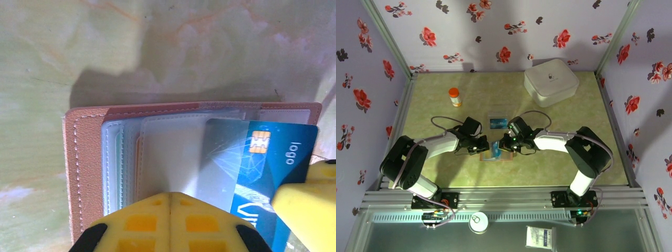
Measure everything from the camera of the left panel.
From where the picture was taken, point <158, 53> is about 8.3 cm away.
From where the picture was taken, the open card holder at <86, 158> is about 7.5 cm away.
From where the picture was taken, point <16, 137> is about 6.6 cm away.
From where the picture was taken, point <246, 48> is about 10.8 cm away.
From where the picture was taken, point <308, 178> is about 10.6 cm away.
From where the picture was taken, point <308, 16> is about 12.7 cm away.
